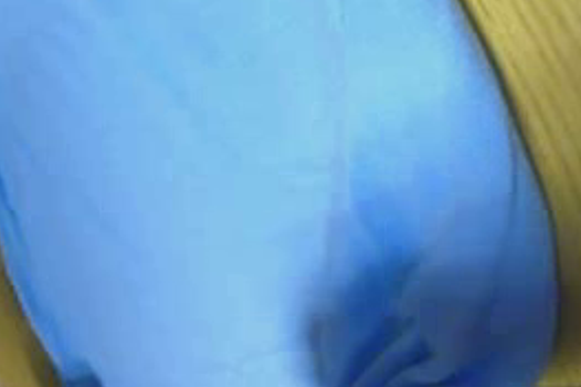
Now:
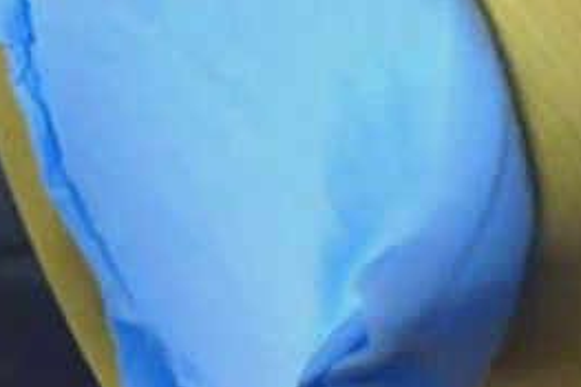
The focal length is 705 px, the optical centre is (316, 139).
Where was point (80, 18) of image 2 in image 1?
[38, 4]
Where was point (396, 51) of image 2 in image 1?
[371, 101]
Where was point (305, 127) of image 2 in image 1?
[263, 148]
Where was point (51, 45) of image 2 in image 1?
out of view
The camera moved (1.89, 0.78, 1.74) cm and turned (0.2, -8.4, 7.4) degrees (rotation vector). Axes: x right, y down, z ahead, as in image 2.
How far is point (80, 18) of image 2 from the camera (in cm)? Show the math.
In image 1: (38, 4)
Lens distortion: too large to triangulate
Estimated depth ≈ 34.8 cm
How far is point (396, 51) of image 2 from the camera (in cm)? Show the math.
In image 1: (371, 101)
Lens distortion: too large to triangulate
Estimated depth ≈ 14.4 cm
